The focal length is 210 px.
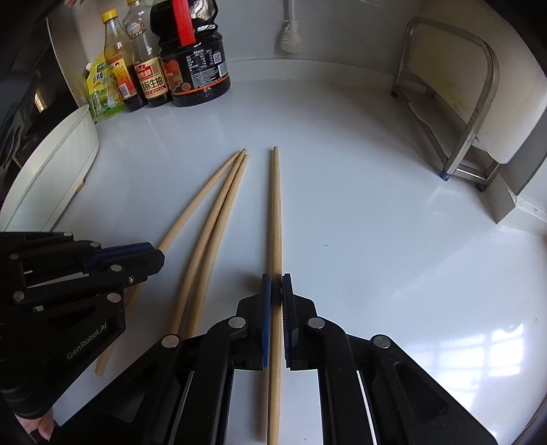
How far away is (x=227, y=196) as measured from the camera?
0.537 feet

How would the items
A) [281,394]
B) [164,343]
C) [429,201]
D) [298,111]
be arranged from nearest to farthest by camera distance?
[164,343]
[281,394]
[429,201]
[298,111]

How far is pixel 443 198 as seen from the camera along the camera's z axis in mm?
160

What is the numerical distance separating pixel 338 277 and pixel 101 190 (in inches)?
10.85

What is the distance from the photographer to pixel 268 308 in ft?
0.293

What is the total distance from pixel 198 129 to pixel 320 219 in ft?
0.614

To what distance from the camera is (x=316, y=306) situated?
123 millimetres

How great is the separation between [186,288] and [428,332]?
17.1 centimetres

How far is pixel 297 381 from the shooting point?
10.1 cm

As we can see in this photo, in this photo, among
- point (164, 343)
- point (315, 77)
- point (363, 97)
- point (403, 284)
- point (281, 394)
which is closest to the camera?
point (164, 343)

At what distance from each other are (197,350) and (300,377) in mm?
70

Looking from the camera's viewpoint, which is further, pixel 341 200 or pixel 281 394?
pixel 341 200

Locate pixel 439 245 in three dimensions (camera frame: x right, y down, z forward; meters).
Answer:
(0.138, 0.010, 0.136)

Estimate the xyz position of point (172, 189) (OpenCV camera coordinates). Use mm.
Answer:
(-96, -41, 177)

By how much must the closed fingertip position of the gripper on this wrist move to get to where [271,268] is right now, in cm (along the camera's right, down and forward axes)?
(-0.3, -1.4, 0.5)

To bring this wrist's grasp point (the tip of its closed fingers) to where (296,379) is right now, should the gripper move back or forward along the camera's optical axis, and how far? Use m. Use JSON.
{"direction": "back", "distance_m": 0.028}

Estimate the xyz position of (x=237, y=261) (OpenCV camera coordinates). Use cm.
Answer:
(-2.5, 1.9, 14.0)

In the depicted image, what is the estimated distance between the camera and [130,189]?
0.602 feet

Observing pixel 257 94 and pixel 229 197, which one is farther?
pixel 257 94

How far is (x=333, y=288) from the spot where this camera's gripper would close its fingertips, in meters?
0.036

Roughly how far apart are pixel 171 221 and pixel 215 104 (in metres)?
0.206

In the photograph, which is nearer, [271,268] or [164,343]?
[164,343]

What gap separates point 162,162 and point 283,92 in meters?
0.202

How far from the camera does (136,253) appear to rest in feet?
0.383

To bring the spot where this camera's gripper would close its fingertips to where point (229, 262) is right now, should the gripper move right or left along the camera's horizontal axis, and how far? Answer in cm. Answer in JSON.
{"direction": "left", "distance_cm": 3.2}

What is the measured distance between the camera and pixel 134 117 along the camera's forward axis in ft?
0.931

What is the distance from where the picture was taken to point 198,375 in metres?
0.048
